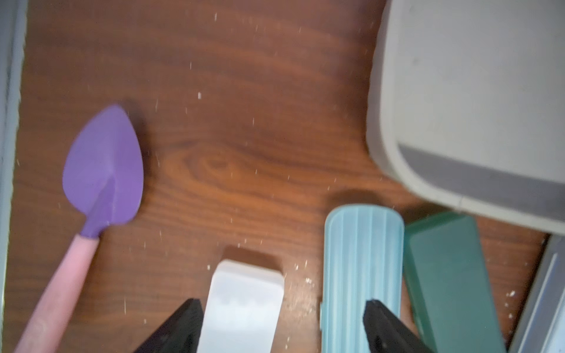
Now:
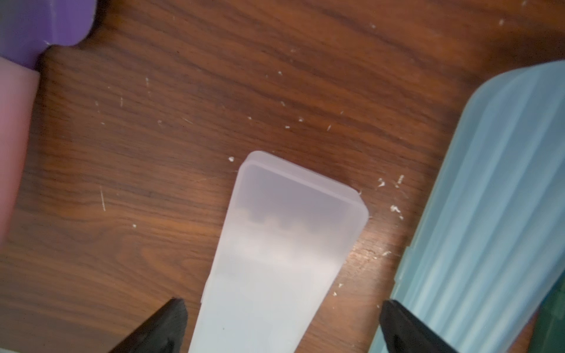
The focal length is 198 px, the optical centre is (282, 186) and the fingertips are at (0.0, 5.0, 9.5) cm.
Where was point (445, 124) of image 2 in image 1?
[319, 232]
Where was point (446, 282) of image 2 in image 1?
[344, 331]
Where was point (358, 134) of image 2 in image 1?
[277, 243]
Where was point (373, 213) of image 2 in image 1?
[297, 285]
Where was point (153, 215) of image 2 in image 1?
[158, 312]
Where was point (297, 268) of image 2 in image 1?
[251, 330]
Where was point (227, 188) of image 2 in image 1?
[206, 285]
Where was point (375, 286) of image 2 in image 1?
[311, 335]
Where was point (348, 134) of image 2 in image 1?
[272, 244]
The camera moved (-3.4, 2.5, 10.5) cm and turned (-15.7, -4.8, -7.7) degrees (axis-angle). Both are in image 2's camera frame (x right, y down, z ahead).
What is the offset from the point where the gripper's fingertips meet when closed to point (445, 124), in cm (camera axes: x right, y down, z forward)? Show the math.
Same point in image 1: (319, 232)
Lens distortion: small
Without the rotation = (319, 232) rotated by (15.7, 4.8, 7.7) degrees = (332, 183)
Parallax in x = 332 - 445 = -113 px
Pixels from centre = 332 - 282 = 50 px
Depth = (focal length * move right - pixels from centre * move ahead) / parallax = (198 * (-3.4) - 50 * 10.5) / (-113) = (-673.2 - 525) / (-113) = -1198.2 / (-113) = 10.6 cm
Right of the camera ~ 8.7 cm
Down from the camera ~ -3.1 cm
Offset = (right, down, depth) - fingertips = (8.7, -3.1, 10.6) - (0.0, 5.0, 9.5) = (8.7, -8.1, 1.1) cm
Between the fingers? no
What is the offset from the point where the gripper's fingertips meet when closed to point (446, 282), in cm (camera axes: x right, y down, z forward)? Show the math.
Same point in image 1: (344, 331)
Lens distortion: small
Without the rotation = (344, 331) rotated by (15.7, 4.8, 7.7) degrees = (338, 269)
Parallax in x = 338 - 446 = -108 px
Pixels from centre = 338 - 282 = 56 px
Depth = (focal length * move right - pixels from centre * move ahead) / parallax = (198 * (-3.4) - 56 * 10.5) / (-108) = (-673.2 - 588) / (-108) = -1261.2 / (-108) = 11.7 cm
Right of the camera ~ 9.7 cm
Down from the camera ~ 5.3 cm
Offset = (right, down, depth) - fingertips = (9.7, 5.3, 11.7) - (0.0, 5.0, 9.5) = (9.7, 0.3, 2.2) cm
Between the fingers? no
